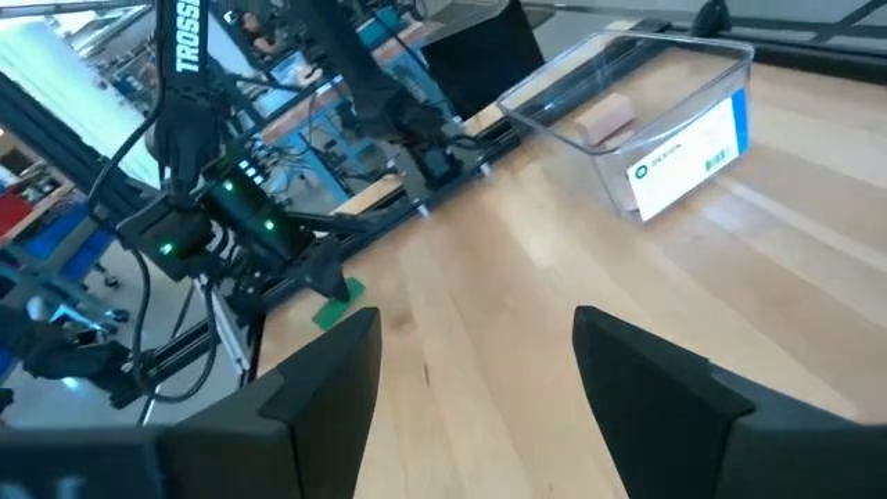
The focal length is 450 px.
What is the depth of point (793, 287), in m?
0.304
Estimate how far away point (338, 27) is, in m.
0.525
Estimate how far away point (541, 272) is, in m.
0.440
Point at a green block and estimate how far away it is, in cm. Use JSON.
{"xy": [330, 312], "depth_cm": 58.2}
